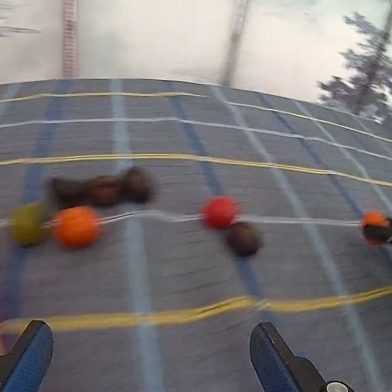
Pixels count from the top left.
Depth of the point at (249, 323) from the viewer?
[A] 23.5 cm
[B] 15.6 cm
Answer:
[A] 23.5 cm
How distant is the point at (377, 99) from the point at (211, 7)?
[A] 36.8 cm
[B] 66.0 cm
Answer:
[B] 66.0 cm
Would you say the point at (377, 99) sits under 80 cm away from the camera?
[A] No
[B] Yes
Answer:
[A] No
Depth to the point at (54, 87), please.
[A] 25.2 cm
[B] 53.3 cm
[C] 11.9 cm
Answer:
[B] 53.3 cm
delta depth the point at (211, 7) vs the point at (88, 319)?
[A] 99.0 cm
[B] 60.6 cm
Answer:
[B] 60.6 cm
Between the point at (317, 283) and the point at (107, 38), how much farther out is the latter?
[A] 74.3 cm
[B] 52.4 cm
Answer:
[B] 52.4 cm
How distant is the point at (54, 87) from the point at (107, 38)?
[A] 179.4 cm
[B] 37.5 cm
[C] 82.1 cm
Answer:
[B] 37.5 cm
